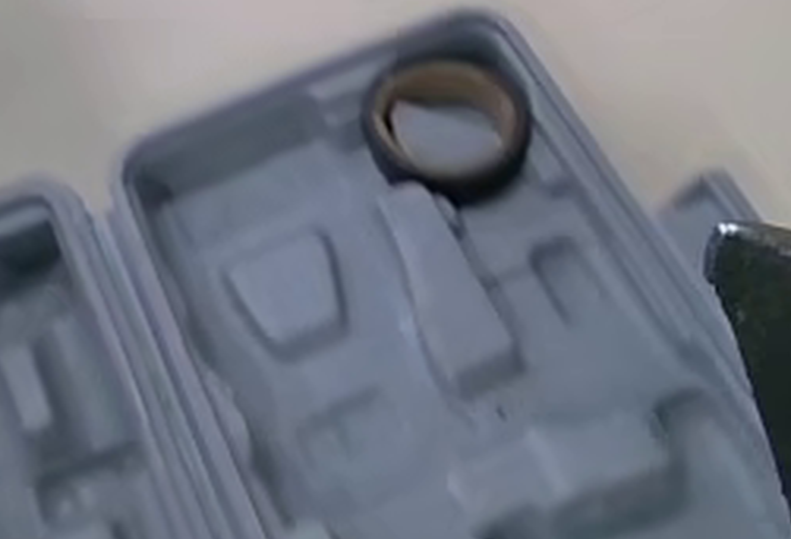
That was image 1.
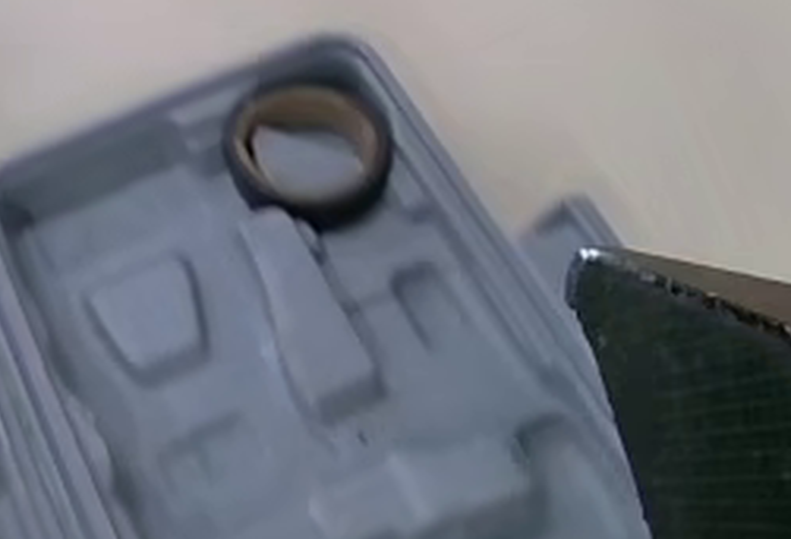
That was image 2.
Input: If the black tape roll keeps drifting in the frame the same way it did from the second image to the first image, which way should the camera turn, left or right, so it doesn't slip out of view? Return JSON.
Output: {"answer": "right"}
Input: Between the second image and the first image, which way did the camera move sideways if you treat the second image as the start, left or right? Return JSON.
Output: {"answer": "left"}
